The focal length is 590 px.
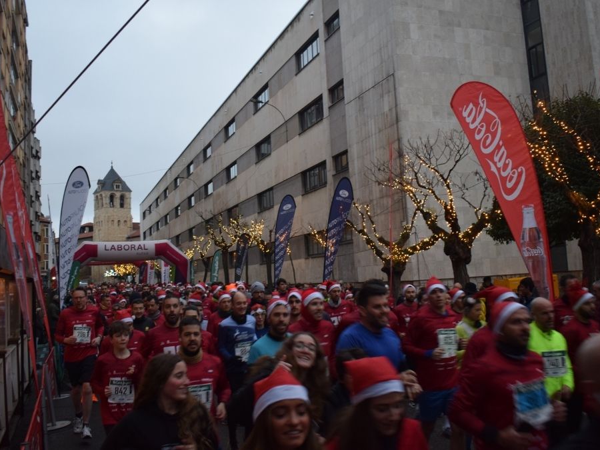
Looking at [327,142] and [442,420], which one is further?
[327,142]

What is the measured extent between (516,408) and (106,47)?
10.7 feet

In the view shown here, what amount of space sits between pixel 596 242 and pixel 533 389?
17001 mm

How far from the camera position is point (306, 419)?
289cm

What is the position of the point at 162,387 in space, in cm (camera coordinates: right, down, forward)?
(-83, 98, 355)

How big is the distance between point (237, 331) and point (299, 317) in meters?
1.57

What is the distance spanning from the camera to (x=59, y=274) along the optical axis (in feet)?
42.3

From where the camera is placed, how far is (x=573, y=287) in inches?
293

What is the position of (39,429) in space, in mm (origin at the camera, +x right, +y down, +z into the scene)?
(-2724, 2136, 6127)

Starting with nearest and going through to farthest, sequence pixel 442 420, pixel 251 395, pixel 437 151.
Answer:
pixel 251 395 < pixel 442 420 < pixel 437 151

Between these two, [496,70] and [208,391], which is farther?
[496,70]

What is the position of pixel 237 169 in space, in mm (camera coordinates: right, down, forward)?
(-5046, -4534, 47551)

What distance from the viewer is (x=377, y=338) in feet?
16.5

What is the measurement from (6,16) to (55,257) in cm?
1699

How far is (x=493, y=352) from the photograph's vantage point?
13.1ft

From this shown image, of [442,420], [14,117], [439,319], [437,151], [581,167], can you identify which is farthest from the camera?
[14,117]

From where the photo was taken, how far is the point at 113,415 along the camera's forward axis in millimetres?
6058

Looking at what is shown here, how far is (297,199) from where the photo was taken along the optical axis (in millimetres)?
35343

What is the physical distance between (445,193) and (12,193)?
73.7 feet

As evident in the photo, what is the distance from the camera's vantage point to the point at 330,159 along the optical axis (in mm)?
31472

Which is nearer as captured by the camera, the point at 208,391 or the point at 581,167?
the point at 208,391

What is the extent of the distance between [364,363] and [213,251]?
5153cm

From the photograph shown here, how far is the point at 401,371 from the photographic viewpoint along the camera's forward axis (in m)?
4.92
